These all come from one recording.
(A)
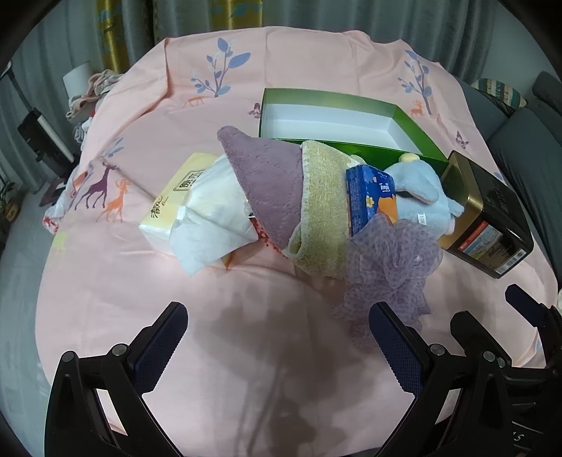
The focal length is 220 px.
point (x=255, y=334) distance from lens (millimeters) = 172
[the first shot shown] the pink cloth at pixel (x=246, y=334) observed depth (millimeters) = 171
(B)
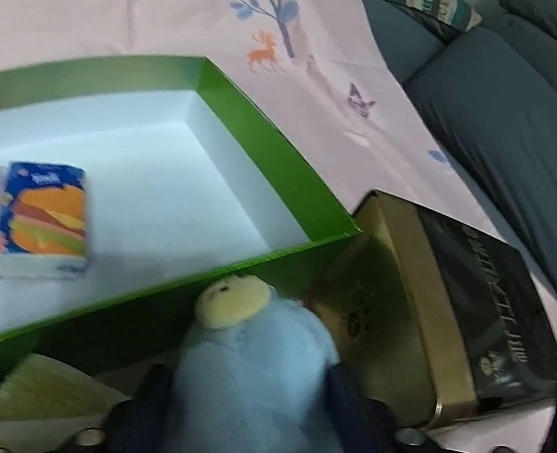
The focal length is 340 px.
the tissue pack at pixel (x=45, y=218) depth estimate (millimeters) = 150
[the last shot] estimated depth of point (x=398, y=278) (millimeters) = 140
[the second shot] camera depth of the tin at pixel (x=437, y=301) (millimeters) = 133
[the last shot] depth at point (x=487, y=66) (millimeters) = 642
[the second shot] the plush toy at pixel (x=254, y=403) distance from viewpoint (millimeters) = 87
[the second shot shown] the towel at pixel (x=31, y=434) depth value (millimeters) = 62
